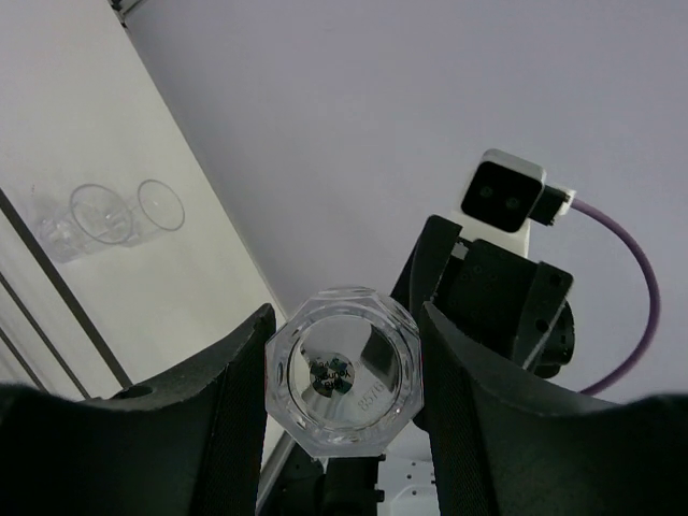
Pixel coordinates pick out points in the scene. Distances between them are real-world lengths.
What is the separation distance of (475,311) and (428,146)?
0.46m

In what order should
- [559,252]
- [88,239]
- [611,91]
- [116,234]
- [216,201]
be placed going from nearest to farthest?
[88,239] → [116,234] → [611,91] → [559,252] → [216,201]

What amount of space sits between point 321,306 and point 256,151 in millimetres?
659

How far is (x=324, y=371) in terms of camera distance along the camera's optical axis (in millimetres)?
122

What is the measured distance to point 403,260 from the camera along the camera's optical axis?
73.1cm

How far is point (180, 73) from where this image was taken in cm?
71.8

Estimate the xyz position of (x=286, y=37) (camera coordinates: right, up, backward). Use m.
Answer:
(-0.100, 0.350, -0.658)

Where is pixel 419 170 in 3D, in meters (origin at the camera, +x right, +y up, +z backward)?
(0.111, 0.143, -0.672)

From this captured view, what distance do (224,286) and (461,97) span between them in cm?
44.9

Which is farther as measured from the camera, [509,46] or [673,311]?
[673,311]

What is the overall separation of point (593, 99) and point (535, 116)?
7.5 centimetres

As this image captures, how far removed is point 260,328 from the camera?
4.78 inches

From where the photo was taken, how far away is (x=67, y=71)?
51.6 centimetres

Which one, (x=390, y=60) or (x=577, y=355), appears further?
(x=577, y=355)

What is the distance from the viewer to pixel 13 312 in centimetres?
36.3

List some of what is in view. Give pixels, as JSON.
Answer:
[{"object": "clear glass tumbler", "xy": [344, 366]}]

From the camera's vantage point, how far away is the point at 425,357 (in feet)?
0.42

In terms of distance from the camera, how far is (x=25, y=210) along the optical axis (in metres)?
0.41
